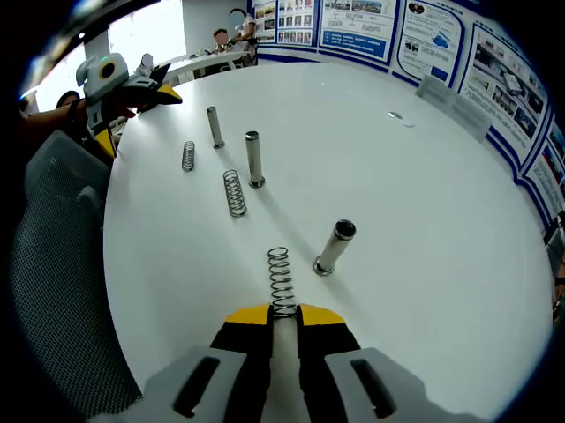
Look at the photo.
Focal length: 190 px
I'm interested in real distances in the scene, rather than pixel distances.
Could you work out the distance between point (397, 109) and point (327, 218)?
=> 0.450 metres
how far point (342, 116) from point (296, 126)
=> 0.104 metres
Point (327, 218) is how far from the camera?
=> 0.166 metres
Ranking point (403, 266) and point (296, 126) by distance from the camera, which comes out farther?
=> Point (296, 126)
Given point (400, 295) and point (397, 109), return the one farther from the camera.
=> Point (397, 109)
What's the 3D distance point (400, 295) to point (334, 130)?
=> 0.242 metres
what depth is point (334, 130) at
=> 0.259 metres
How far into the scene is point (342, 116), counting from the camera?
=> 0.295 metres
